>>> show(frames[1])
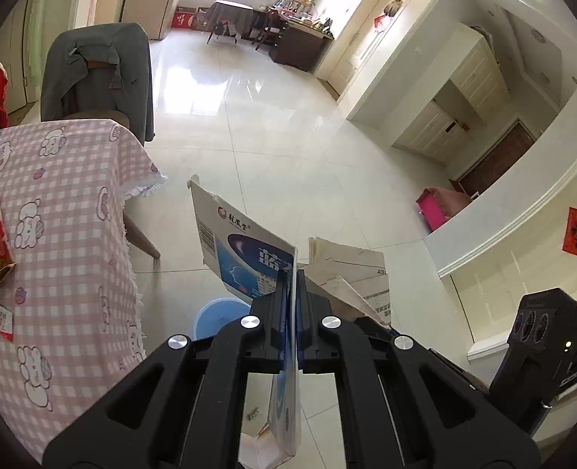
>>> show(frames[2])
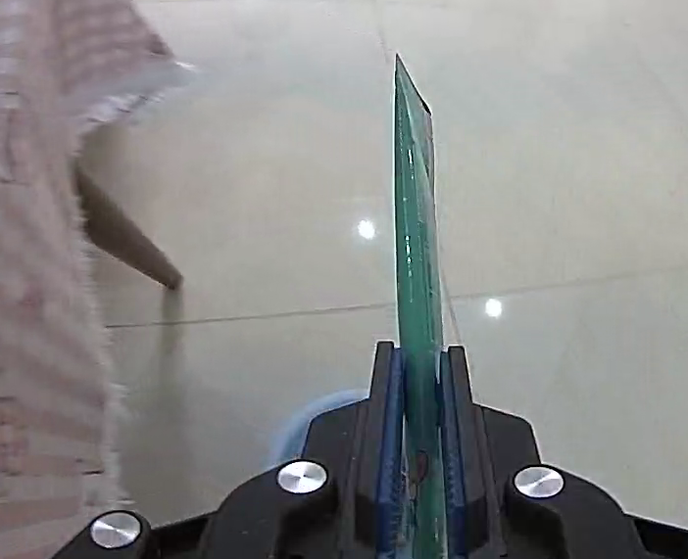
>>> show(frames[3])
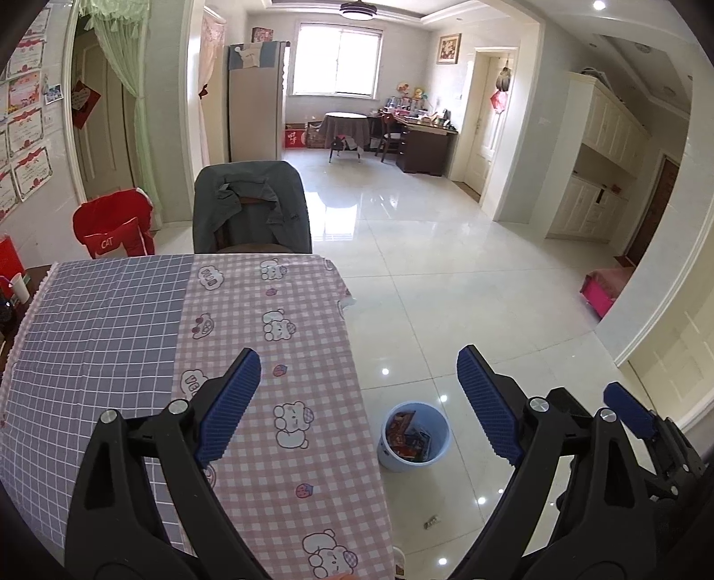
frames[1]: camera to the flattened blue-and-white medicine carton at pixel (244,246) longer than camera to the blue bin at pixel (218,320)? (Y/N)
N
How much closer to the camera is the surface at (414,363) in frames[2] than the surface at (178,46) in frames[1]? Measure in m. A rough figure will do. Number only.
2.0
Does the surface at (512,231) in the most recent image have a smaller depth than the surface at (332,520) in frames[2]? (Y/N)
N
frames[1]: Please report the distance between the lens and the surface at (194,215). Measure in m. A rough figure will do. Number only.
1.1
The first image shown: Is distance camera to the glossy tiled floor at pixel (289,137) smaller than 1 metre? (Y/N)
N
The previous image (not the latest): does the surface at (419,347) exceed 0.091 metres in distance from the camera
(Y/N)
Y
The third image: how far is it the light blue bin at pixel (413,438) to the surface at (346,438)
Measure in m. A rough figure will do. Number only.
0.7
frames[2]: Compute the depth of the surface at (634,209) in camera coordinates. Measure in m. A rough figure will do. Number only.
1.2
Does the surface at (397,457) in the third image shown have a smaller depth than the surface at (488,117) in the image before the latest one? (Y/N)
Y
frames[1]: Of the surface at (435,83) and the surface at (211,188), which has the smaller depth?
surface at (211,188)
